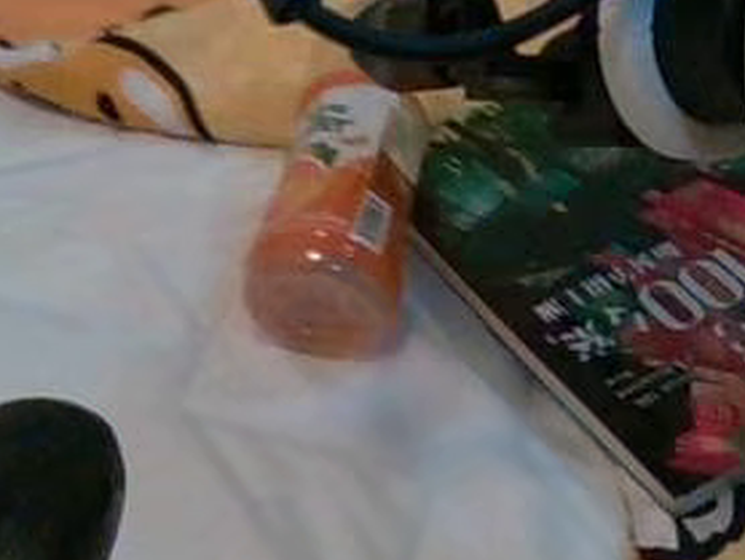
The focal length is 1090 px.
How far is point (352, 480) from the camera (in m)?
0.346
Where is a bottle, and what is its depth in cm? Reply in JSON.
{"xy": [328, 261], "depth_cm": 35.4}
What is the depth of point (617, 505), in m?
0.339
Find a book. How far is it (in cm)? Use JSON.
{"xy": [708, 309], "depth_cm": 37.3}
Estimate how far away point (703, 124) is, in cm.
25.7
